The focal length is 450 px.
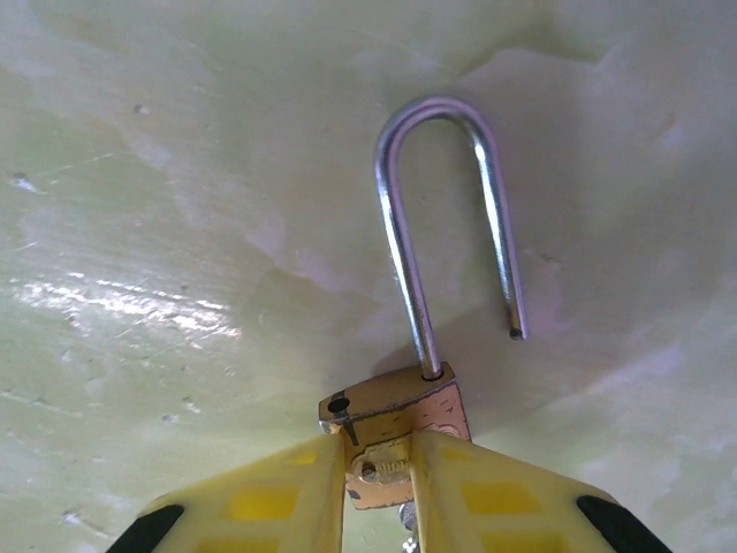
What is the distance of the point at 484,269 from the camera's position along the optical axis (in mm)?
94

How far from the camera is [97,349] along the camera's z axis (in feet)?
0.309

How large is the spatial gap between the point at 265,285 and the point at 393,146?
38 mm

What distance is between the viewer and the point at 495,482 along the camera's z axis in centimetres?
7.1

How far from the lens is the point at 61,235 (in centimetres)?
8.6

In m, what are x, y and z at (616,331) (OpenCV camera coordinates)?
(0.056, 0.012, 0.102)

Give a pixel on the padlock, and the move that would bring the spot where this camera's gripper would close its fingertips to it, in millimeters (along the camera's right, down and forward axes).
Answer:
(401, 403), offset (4, -10, 0)

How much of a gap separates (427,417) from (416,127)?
0.059 m

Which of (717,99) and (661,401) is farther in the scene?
(661,401)

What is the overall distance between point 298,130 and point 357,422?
0.059 metres

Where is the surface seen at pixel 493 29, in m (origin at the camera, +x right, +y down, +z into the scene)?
(0.022, -0.044, 0.079)

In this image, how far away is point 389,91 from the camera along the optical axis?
82mm

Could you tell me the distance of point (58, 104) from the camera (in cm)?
7.8

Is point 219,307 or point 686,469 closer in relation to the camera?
point 219,307

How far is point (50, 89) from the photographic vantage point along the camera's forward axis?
77 mm

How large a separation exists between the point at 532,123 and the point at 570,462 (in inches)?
3.32

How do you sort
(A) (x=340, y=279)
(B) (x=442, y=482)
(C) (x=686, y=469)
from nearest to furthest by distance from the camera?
(B) (x=442, y=482) → (A) (x=340, y=279) → (C) (x=686, y=469)

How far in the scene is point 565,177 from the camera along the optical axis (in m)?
0.089
